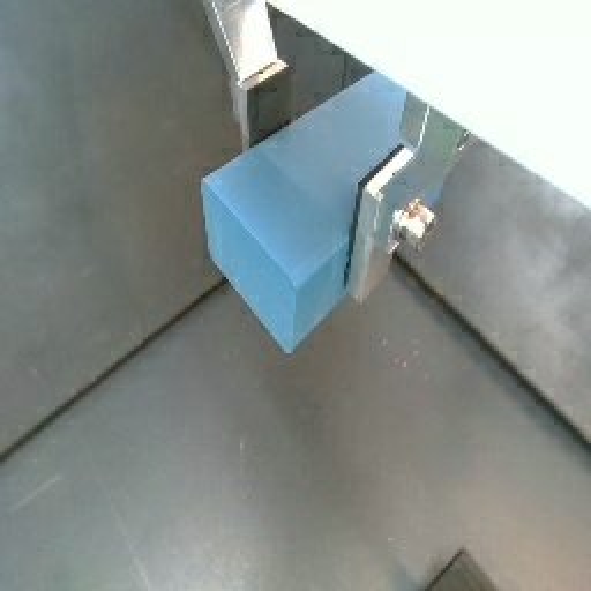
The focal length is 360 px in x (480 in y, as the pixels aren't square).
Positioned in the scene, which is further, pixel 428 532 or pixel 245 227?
pixel 428 532

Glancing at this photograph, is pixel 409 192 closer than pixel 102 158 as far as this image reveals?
Yes

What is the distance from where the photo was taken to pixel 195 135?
0.262 metres

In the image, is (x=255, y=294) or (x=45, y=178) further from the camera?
(x=45, y=178)

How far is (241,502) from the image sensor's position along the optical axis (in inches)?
8.70

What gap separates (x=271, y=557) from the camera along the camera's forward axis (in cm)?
20.9

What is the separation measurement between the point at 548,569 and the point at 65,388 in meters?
0.310

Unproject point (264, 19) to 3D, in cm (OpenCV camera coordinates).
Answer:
(-0.9, -7.8, 13.4)

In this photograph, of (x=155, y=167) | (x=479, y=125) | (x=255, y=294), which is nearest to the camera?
(x=479, y=125)

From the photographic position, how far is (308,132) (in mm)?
155

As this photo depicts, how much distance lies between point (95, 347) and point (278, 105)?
0.581 feet

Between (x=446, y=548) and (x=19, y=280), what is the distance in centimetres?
28.4

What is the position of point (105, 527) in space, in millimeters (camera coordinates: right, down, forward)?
(-108, 101, 211)

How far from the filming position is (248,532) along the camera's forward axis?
8.42 inches

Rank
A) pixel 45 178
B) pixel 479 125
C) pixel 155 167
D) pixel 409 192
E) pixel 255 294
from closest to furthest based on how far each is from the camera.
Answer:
pixel 479 125, pixel 409 192, pixel 255 294, pixel 45 178, pixel 155 167

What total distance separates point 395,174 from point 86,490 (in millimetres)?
224

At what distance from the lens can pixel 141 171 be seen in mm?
246

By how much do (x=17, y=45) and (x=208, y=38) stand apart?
0.117 meters

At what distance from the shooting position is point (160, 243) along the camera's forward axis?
0.257 meters

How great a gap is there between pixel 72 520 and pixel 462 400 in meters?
0.261

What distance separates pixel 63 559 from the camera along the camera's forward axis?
0.664 ft

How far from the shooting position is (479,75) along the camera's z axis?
0.064 metres

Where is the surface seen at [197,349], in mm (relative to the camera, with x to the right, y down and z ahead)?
(-67, 28, 265)
